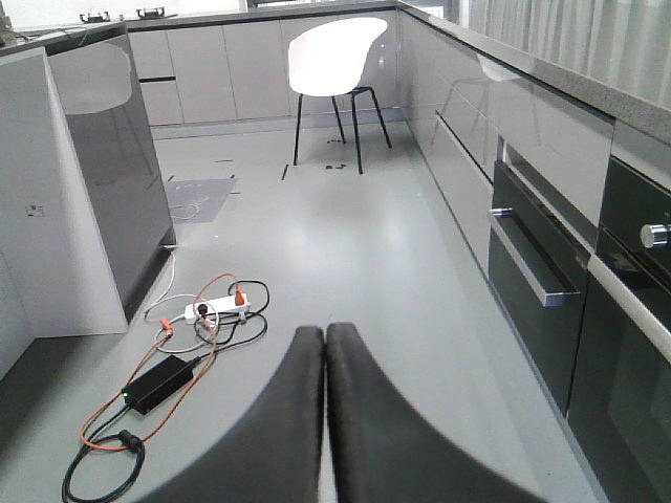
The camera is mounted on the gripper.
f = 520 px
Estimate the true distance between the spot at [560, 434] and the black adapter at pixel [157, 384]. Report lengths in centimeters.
101
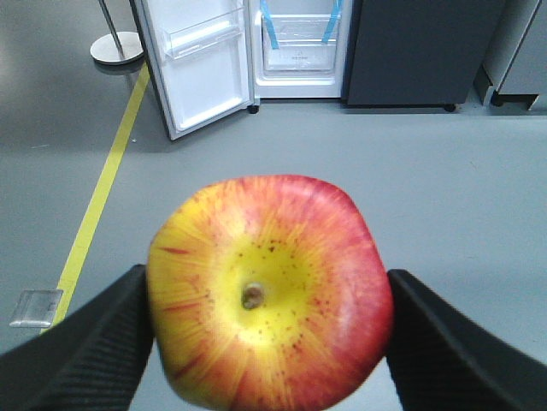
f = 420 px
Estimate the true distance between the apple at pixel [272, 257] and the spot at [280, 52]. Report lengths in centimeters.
169
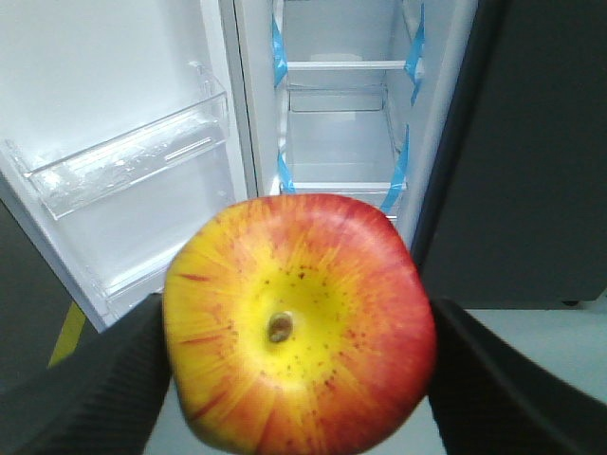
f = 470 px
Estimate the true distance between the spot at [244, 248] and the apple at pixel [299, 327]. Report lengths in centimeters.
2
